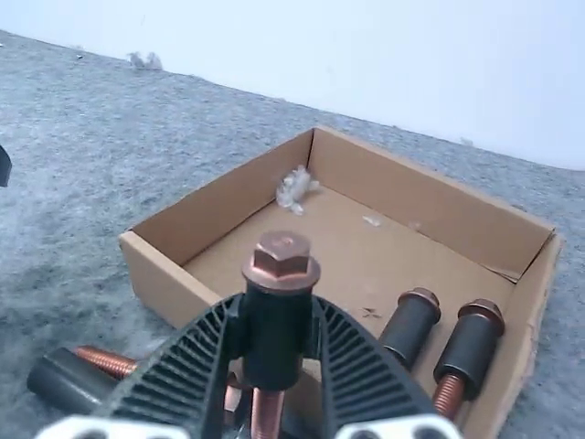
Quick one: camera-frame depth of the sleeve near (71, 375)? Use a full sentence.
The sleeve near (71, 375) appears at a camera distance of 14.8 cm.
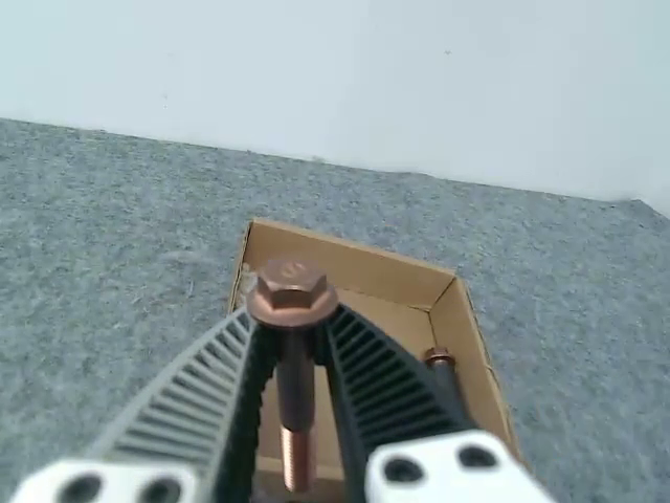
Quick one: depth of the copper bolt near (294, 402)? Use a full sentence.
The copper bolt near (294, 402) appears at a camera distance of 12.8 cm.
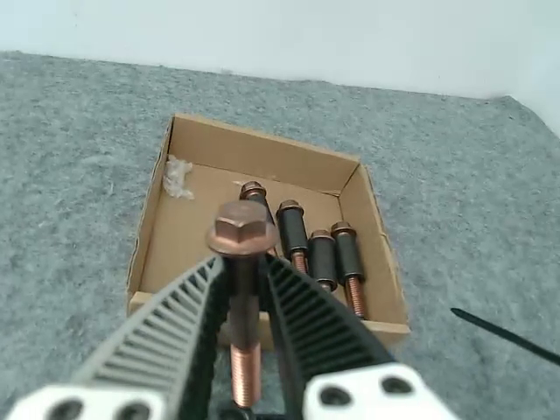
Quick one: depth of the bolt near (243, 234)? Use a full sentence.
The bolt near (243, 234) appears at a camera distance of 10.9 cm.
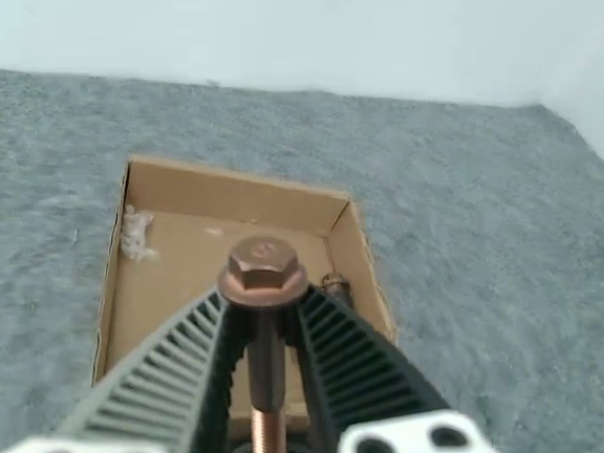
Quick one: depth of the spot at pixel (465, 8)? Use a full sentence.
The spot at pixel (465, 8) appears at a camera distance of 50.4 cm.
